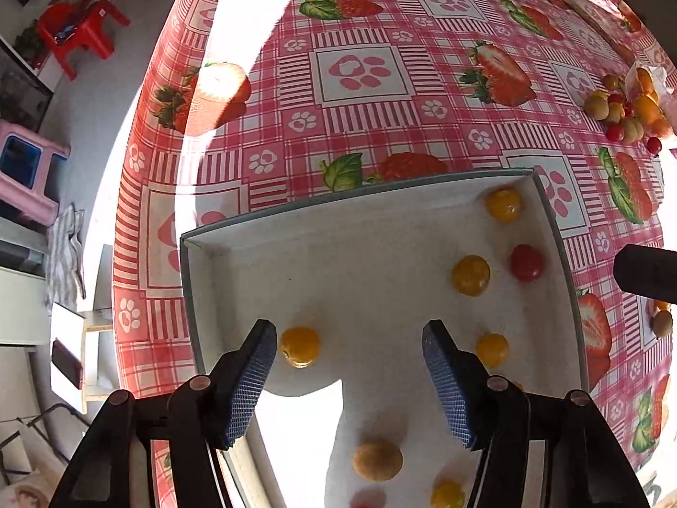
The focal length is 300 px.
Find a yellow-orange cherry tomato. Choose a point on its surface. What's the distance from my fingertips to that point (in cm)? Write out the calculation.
Where the fingertips would meet: pixel (348, 325), depth ~ 13.1 cm
Yellow-orange cherry tomato: pixel (472, 270), depth ~ 15.3 cm
Forward = object depth - fingertip depth = 15.3 - 13.1 = 2.2 cm
Right of the fingertips ~ 6.8 cm
Down from the fingertips ~ -2.3 cm
Straight-line distance = sqrt(forward**2 + right**2 + down**2) = sqrt(2.2**2 + 6.8**2 + (-2.3)**2) = 7.5 cm
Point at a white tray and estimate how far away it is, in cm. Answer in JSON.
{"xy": [358, 266], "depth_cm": 16.8}
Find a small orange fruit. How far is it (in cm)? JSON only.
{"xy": [493, 346], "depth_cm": 14.5}
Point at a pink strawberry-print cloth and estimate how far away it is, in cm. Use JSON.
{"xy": [344, 75], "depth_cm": 20.4}
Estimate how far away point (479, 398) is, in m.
0.067
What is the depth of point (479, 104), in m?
0.201
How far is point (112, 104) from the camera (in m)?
0.873
